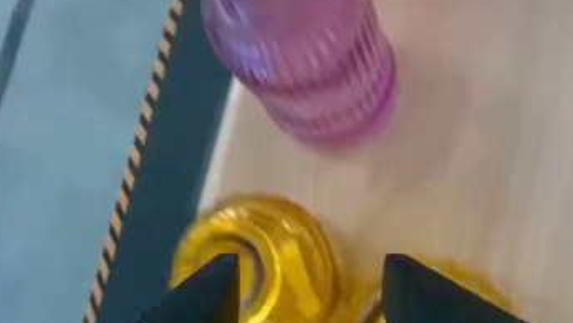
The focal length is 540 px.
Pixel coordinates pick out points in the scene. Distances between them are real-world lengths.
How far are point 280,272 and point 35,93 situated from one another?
168.0cm

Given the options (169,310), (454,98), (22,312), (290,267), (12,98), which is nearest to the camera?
(169,310)

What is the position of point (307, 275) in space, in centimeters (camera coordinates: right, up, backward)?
(0.6, -3.7, -17.0)

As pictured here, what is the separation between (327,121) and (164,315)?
164 millimetres

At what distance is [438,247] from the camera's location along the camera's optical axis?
238mm

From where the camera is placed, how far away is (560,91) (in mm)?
239

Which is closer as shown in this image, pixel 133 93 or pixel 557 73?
pixel 557 73

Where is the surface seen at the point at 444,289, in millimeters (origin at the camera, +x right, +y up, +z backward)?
(25, -21, -86)

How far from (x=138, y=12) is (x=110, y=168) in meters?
0.469

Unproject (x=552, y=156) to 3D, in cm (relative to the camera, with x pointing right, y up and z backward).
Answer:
(11.4, 0.2, -23.3)

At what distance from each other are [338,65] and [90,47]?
1565mm

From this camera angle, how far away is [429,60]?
260mm

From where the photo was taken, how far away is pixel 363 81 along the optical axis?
217 mm

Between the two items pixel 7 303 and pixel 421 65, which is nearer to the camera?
pixel 421 65

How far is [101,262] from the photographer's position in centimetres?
142.0

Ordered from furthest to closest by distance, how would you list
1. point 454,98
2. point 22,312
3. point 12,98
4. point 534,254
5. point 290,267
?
1. point 12,98
2. point 22,312
3. point 454,98
4. point 534,254
5. point 290,267

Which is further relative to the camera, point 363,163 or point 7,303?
point 7,303

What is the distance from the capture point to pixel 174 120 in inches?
56.30

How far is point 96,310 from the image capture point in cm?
137.6

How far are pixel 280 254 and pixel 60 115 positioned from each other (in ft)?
5.179

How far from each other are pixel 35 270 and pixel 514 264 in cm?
151.7

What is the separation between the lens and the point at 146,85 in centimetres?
150.8

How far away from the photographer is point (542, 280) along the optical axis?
22.3 cm
